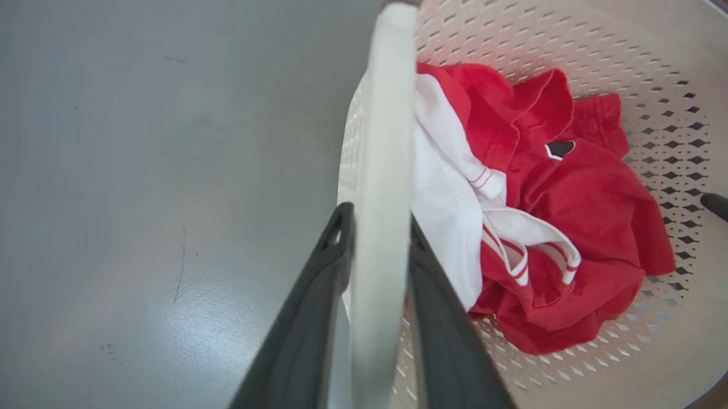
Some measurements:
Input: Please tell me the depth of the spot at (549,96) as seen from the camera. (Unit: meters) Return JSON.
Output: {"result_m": 0.184}
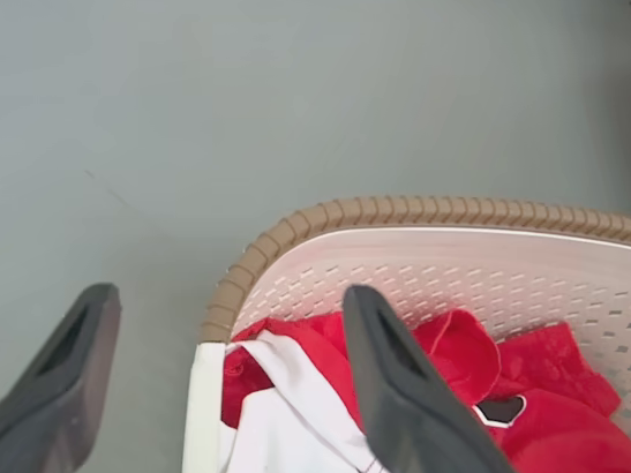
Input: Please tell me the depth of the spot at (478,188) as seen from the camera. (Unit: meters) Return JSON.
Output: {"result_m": 0.388}
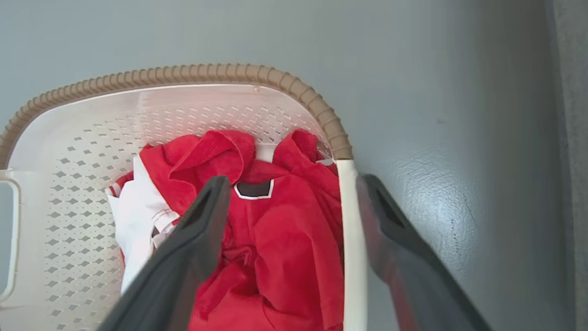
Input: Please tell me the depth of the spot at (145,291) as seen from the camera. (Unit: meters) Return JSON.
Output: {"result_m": 0.066}
